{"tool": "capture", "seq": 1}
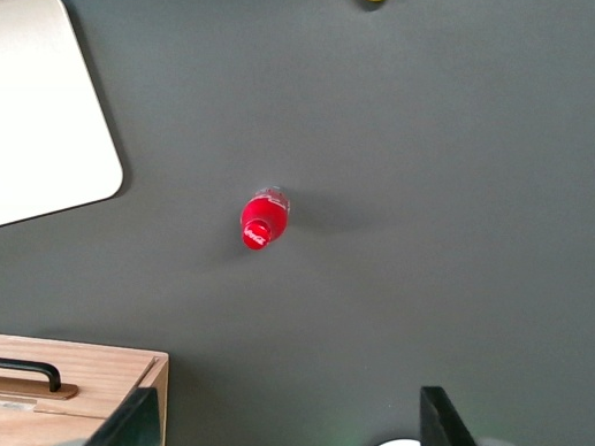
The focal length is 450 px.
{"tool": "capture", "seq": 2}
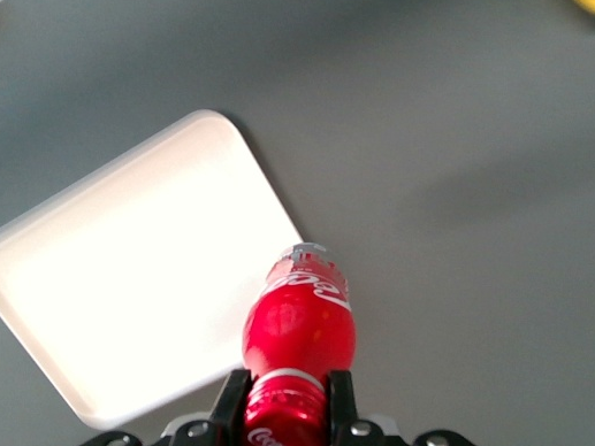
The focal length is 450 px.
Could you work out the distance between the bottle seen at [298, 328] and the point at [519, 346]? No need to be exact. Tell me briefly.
42 cm

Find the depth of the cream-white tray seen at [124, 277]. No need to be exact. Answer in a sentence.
The camera is 51 cm from the cream-white tray seen at [124, 277].

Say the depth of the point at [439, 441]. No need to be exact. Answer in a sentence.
It's about 10 cm away.

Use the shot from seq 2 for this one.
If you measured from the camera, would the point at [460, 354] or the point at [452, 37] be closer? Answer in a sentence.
That's the point at [452, 37].

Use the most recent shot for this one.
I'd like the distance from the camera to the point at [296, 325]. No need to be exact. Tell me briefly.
Depth: 16 cm.

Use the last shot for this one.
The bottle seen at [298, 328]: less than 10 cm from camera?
no

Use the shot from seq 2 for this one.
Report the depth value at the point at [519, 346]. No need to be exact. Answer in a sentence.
It's 48 cm away.

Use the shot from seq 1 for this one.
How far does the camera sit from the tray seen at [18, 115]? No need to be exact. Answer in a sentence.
The camera is 58 cm from the tray seen at [18, 115].

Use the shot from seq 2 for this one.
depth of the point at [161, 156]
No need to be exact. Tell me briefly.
Approximately 47 cm.

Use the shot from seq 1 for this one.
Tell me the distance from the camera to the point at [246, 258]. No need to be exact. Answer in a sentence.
That's 62 cm.

